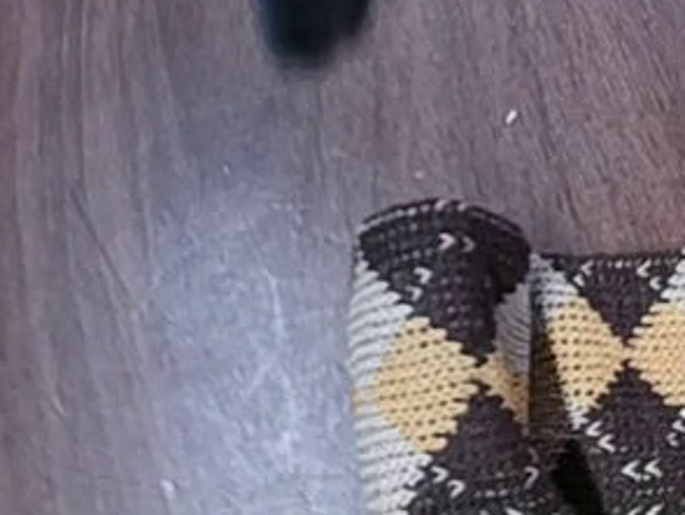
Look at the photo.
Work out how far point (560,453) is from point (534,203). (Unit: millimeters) 40 mm
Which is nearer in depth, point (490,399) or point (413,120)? Point (490,399)
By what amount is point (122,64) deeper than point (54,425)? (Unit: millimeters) 25 mm
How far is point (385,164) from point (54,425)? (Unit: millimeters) 74 mm
